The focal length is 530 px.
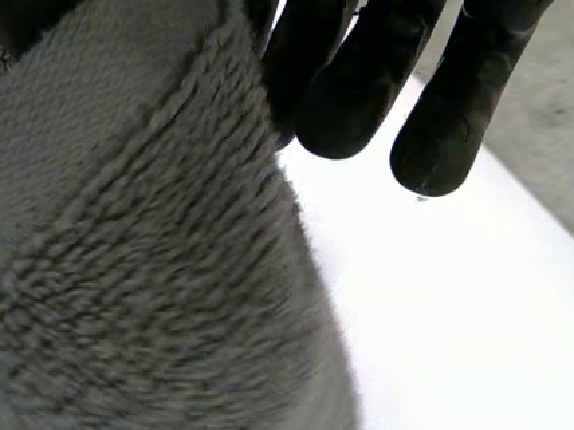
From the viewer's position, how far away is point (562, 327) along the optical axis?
457 mm

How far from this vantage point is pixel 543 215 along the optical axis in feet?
1.829

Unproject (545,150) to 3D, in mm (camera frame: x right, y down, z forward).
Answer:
(268, -67, 557)

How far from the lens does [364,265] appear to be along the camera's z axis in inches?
14.65

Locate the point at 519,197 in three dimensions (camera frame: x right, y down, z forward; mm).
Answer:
(239, -18, 552)

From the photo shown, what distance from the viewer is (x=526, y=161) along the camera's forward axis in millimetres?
570

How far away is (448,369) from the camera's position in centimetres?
35.9

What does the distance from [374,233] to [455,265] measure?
3.19 inches

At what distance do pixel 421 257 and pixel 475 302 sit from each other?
55 millimetres

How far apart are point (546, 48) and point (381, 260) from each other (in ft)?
1.014

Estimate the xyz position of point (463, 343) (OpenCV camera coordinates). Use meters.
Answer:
(0.125, 0.091, 0.383)

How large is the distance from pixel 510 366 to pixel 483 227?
0.136 m

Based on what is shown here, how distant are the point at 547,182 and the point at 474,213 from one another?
13.2 centimetres

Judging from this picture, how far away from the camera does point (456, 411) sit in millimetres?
342

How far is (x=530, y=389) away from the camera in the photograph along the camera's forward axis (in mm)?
393

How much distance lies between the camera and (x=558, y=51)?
0.522 m

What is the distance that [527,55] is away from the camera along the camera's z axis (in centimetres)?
53.8
